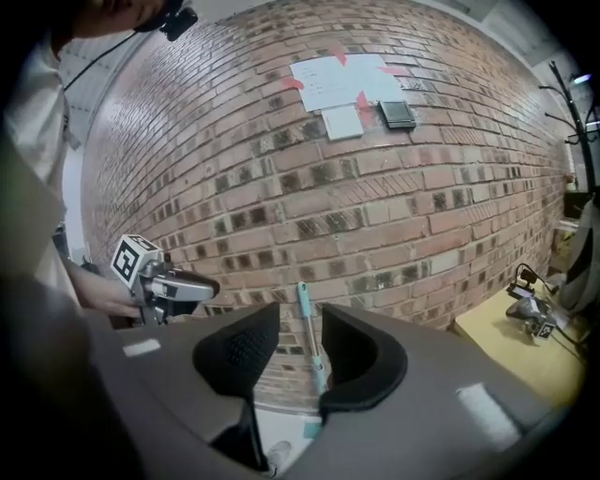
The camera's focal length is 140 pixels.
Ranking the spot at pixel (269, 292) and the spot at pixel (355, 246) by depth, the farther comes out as the spot at pixel (269, 292).
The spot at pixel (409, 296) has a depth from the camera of 34.2 centimetres.
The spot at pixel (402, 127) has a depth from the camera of 26.8 centimetres.
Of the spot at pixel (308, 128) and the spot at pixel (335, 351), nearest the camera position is the spot at pixel (335, 351).
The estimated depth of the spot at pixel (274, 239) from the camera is 37.8 centimetres.
